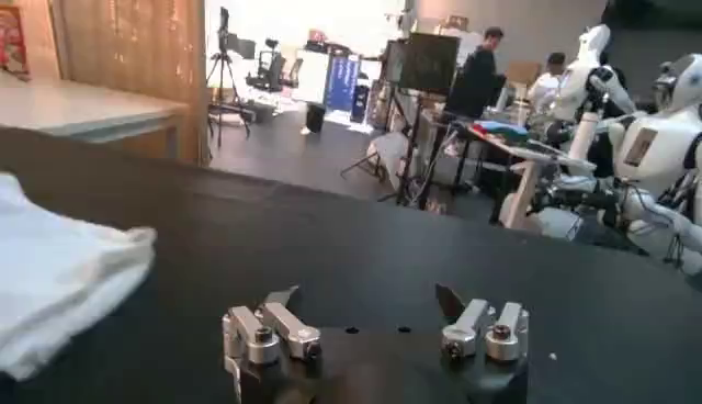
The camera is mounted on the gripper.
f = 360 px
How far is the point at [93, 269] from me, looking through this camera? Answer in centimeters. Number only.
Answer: 28.4
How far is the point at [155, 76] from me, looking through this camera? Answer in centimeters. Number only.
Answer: 132.6
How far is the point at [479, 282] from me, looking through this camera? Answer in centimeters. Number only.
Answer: 43.9
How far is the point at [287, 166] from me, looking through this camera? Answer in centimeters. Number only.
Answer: 360.3
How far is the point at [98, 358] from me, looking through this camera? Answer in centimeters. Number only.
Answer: 25.1
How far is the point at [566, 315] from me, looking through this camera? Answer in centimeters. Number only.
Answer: 40.4
